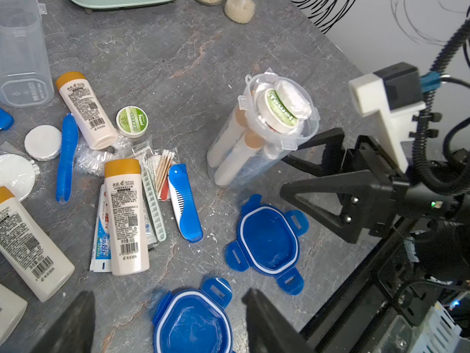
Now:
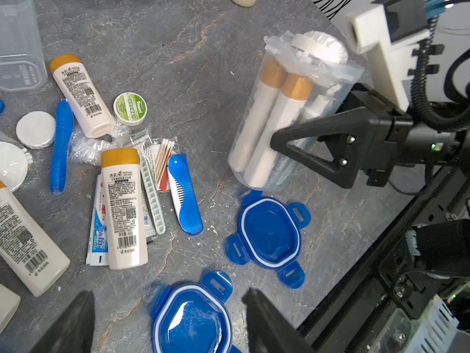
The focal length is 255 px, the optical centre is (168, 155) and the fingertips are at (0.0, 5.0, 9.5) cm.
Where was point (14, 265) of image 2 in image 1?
[21, 271]
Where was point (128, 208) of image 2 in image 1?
[130, 216]
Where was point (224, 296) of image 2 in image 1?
[224, 302]
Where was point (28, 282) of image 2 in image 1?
[35, 287]
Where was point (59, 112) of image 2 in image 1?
[65, 126]
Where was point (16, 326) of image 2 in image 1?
[23, 330]
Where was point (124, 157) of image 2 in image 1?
[126, 167]
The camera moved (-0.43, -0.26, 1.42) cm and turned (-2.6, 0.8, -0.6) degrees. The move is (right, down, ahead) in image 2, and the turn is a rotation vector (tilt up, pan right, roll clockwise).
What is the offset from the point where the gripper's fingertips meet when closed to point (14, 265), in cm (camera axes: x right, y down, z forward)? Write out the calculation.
Match in image 1: (21, 271)
Lens distortion: small
Without the rotation = (21, 271) rotated by (2.6, -0.8, 0.6) degrees = (18, 257)
Shift in y = 257 - 265 = -8 px, too small to triangulate
Depth by eye: about 23.6 cm
Right of the camera: about -14.3 cm
Down from the camera: about 9.5 cm
From the fingertips = (right, down, depth) - fingertips = (-14.3, 9.5, 23.6) - (0.0, 5.0, 9.5) = (-14.3, 4.5, 14.1) cm
Would the fingertips close on that exact spot? no
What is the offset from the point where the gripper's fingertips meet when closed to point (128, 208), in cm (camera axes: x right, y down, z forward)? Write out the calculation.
Match in image 1: (130, 216)
Lens distortion: small
Without the rotation = (130, 216) rotated by (2.6, -0.8, 0.6) degrees = (126, 204)
Shift in y = 204 - 208 = -4 px, too small to triangulate
Depth by eye: about 26.9 cm
Right of the camera: about -4.2 cm
Down from the camera: about 5.3 cm
From the fingertips = (right, down, depth) - fingertips = (-4.2, 5.3, 26.9) - (0.0, 5.0, 9.5) = (-4.2, 0.3, 17.4) cm
Would the fingertips close on that exact spot? no
